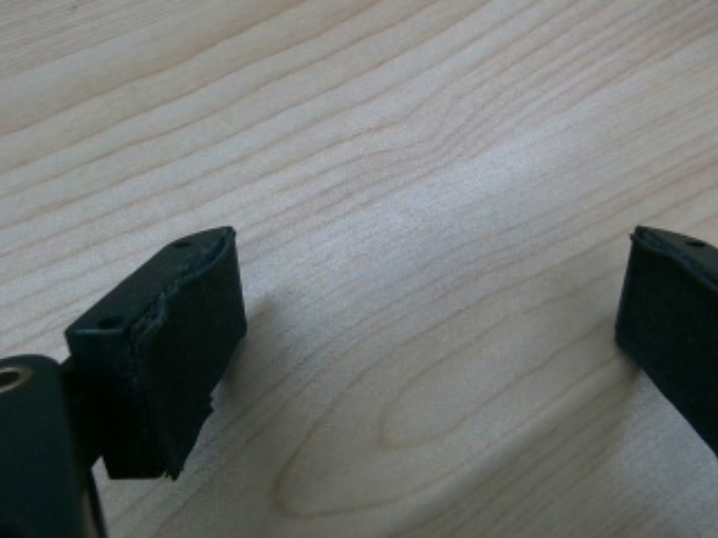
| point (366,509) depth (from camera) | 9 centimeters. |
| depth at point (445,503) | 9 centimeters. |
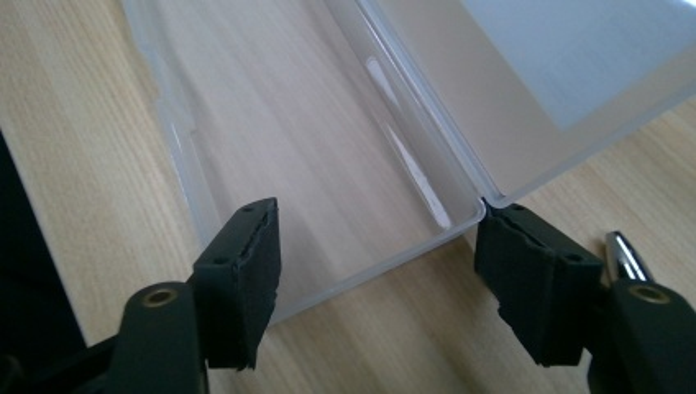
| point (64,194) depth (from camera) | 12 centimeters. |
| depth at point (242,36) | 14 centimeters. |
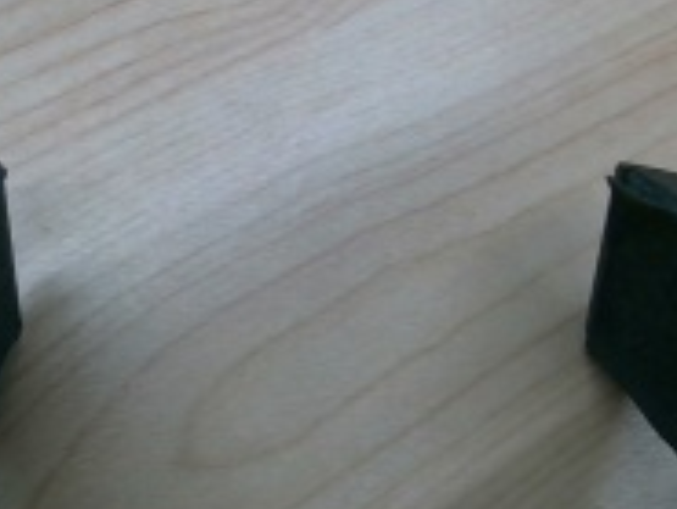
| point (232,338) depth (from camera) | 10 centimeters. |
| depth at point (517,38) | 12 centimeters. |
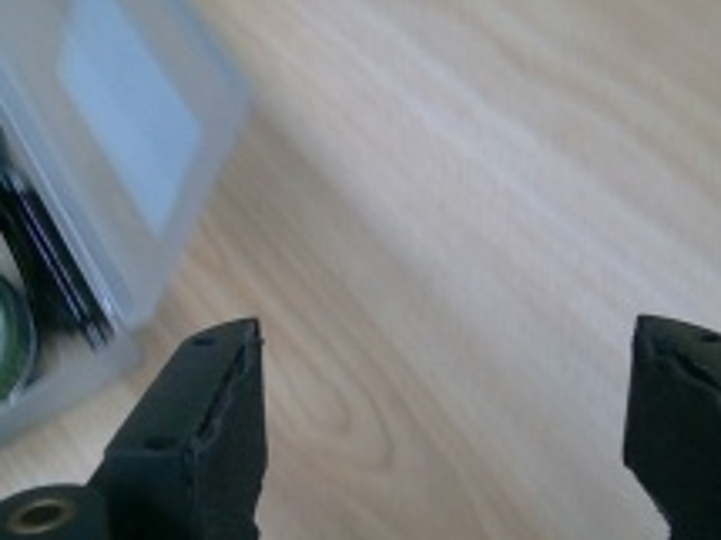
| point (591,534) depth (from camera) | 17 centimeters. |
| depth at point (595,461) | 17 centimeters. |
